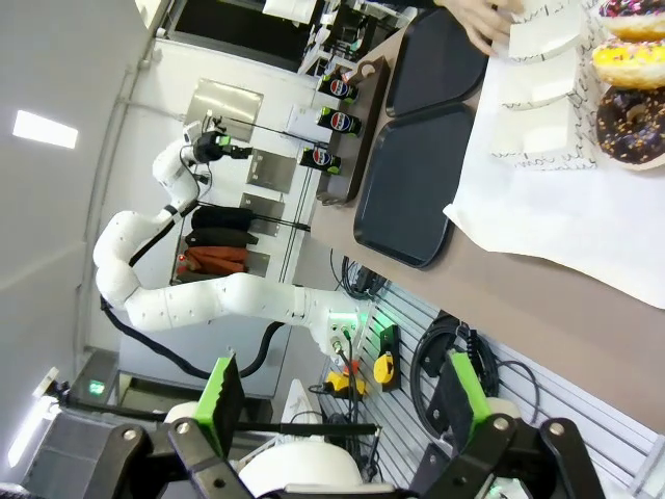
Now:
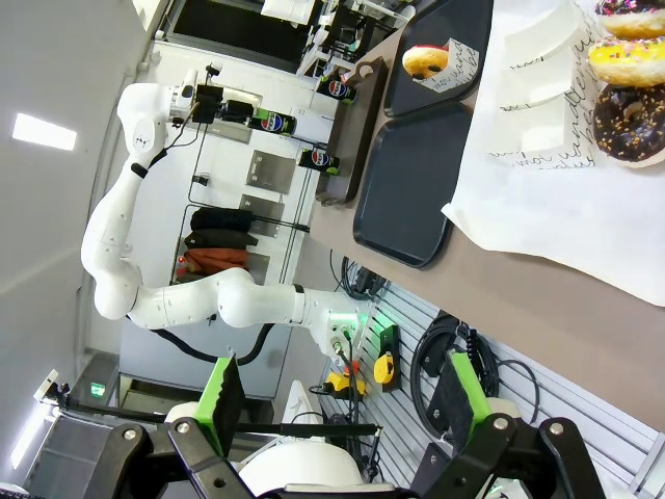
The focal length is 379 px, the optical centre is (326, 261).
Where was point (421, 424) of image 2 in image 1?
[420, 424]
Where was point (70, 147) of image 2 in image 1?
[71, 144]
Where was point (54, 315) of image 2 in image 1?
[54, 313]
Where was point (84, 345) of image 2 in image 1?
[84, 343]
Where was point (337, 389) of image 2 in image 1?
[336, 388]
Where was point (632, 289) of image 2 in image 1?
[633, 291]
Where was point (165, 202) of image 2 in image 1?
[166, 200]
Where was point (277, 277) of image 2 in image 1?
[277, 276]
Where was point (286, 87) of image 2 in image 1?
[287, 86]
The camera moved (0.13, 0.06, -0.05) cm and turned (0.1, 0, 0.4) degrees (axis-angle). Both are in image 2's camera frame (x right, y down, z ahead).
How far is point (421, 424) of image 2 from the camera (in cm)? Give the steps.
Match in image 1: (420, 424)
Lens distortion: too large to triangulate
Depth ~ 63.6 cm
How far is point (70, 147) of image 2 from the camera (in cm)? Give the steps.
Match in image 1: (71, 144)
Lens distortion: too large to triangulate
Depth ~ 256.2 cm
